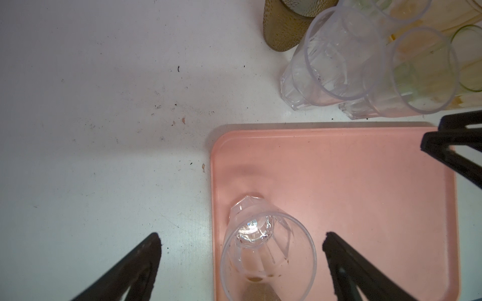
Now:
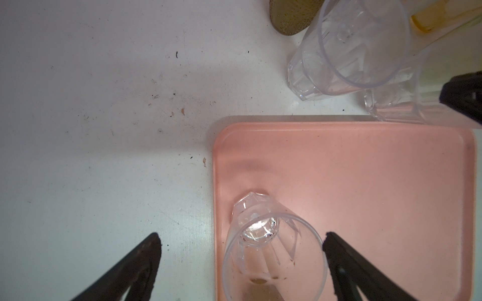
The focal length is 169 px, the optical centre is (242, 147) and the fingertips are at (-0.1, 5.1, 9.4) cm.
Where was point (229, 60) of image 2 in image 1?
[227, 73]
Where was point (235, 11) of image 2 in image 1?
[232, 30]
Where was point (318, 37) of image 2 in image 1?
[304, 56]
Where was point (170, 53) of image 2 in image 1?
[173, 67]
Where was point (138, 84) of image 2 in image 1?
[142, 95]
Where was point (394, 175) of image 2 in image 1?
[381, 177]
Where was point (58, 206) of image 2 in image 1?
[61, 210]
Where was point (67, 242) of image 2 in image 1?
[69, 246]
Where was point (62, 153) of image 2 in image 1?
[68, 159]
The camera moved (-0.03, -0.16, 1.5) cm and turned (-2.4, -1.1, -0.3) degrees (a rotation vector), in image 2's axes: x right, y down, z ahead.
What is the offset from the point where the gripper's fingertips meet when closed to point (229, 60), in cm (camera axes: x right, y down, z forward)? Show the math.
In image 1: (227, 73)
Lens distortion: small
Without the rotation = (227, 73) rotated by (2.4, 1.1, 0.3) degrees = (230, 64)
Disparity in y = 64 − 60 = 4 px, too small to triangulate
Estimated depth ≈ 21.3 cm
Right of the camera ≈ -1.6 cm
Down from the camera ≈ -10.4 cm
From the fingertips = (right, down, depth) − fingertips = (-1.6, -10.4, 21.3) − (-0.1, 5.1, 9.4) = (-1.5, -15.5, 11.9) cm
Is that point where the fingertips would close? no
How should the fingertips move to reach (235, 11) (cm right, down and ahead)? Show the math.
In image 1: (232, 30)
Lens distortion: small
Without the rotation = (232, 30) rotated by (2.4, 1.1, 0.3) degrees = (236, 19)
Disparity in y = 19 − 11 = 8 px, too small to triangulate
Estimated depth ≈ 21.3 cm
Right of the camera ≈ -0.8 cm
Down from the camera ≈ -16.1 cm
From the fingertips = (right, down, depth) − fingertips = (-0.8, -16.1, 21.3) − (-0.1, 5.1, 9.4) = (-0.7, -21.2, 11.9) cm
Is that point where the fingertips would close? no
